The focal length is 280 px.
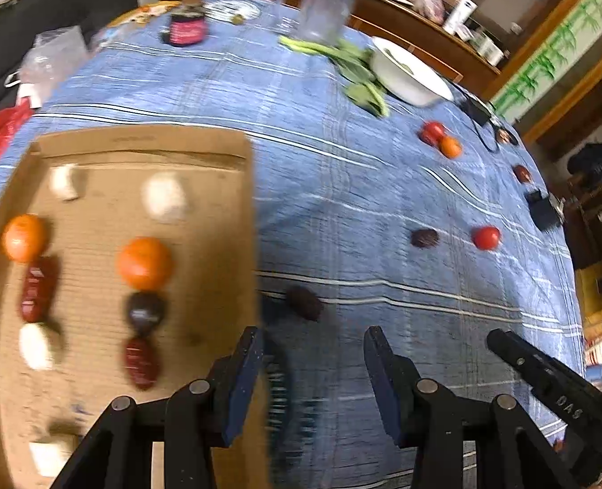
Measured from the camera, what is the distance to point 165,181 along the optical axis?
0.555ft

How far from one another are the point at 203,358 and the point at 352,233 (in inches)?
5.86

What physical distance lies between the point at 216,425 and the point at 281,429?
0.107 meters

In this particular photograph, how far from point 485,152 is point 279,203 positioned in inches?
15.79

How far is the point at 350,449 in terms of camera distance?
14.4 centimetres

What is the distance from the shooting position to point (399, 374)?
7.7cm

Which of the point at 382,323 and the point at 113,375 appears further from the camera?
the point at 382,323

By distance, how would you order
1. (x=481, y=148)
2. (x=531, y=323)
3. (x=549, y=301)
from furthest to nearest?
(x=481, y=148) > (x=549, y=301) > (x=531, y=323)

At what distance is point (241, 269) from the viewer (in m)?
0.165

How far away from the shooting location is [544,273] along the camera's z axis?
0.308 metres

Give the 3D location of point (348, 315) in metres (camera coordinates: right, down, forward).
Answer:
(0.035, 0.051, 0.192)

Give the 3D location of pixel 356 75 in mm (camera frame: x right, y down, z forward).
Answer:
(77, -251, 344)

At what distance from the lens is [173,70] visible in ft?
0.858

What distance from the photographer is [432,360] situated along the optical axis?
7.68 inches

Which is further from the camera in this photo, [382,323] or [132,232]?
[382,323]

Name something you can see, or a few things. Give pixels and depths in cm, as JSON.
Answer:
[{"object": "cardboard tray", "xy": [243, 238], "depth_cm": 17.4}, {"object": "tabletop", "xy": [360, 184], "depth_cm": 25.2}]

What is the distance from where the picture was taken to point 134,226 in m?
0.171

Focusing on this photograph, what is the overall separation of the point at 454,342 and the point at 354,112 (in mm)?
270
